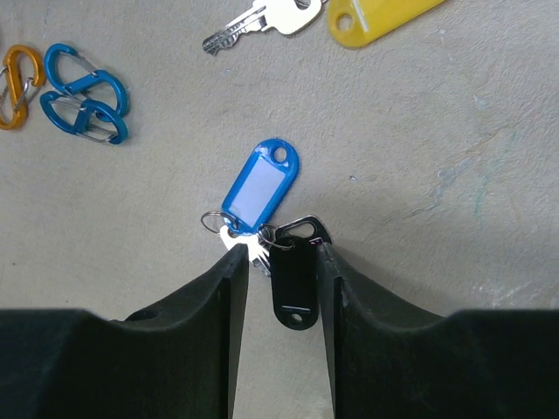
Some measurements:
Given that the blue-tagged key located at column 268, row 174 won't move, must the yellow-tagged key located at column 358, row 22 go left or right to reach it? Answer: left
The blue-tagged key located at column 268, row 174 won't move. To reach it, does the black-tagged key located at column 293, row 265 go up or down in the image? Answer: up
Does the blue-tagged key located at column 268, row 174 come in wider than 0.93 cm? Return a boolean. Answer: True
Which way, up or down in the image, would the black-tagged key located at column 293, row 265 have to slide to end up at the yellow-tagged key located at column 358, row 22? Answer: up
